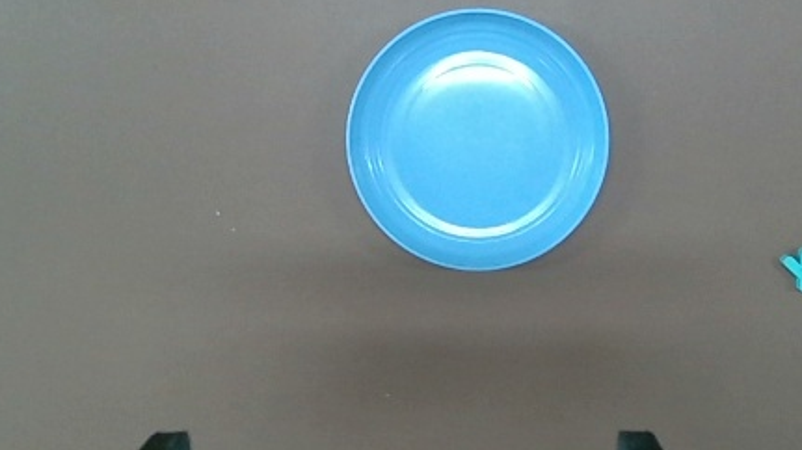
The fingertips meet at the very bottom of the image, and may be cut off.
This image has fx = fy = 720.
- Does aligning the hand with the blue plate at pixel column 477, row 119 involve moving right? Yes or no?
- Yes.
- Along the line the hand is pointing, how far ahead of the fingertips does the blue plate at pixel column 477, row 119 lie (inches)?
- ~15.9 inches.
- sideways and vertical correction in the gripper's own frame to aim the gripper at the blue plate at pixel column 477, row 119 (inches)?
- 1.1 inches right, 2.8 inches up.
